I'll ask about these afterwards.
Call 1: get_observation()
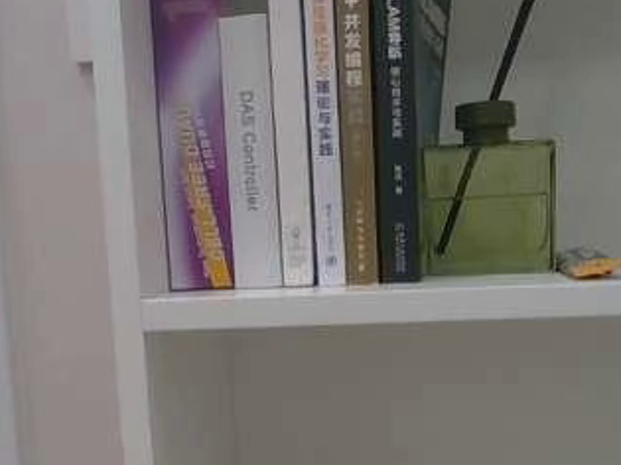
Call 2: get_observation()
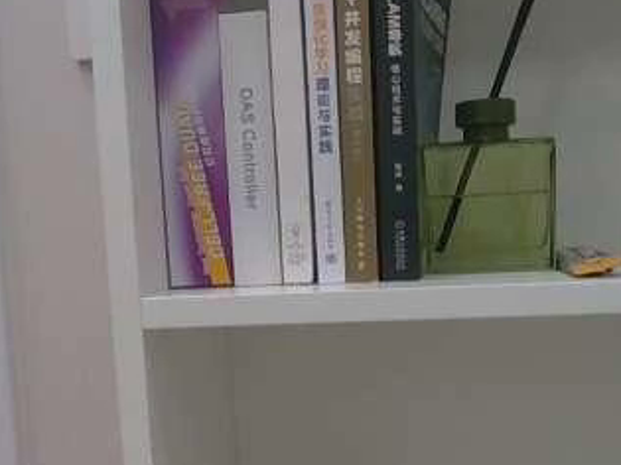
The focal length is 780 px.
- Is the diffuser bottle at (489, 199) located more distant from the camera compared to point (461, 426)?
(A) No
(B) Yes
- A
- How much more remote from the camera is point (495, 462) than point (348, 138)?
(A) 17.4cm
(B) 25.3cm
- A
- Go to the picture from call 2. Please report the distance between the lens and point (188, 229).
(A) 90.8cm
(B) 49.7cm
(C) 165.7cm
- B
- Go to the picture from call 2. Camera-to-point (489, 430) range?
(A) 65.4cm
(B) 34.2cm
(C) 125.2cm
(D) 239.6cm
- A
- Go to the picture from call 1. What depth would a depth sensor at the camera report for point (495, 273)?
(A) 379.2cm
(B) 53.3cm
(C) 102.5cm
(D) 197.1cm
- B
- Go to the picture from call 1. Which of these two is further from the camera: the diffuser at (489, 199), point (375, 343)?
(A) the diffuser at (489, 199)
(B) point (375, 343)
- B
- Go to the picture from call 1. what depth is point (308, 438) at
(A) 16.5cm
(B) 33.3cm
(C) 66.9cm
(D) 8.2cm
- C
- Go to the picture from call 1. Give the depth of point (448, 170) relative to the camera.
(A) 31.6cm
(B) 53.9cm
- B
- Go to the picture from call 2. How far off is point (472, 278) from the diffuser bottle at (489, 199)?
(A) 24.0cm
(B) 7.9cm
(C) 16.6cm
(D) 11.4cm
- B
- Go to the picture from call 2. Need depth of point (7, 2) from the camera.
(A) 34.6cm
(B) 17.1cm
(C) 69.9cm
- C
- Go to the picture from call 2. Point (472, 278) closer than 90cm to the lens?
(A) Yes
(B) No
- A
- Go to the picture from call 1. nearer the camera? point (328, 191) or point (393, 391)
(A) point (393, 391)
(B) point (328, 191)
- B
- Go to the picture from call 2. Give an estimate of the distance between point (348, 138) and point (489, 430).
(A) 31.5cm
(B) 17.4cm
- A
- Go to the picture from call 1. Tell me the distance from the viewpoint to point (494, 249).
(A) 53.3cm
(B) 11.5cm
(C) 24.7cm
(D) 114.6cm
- A
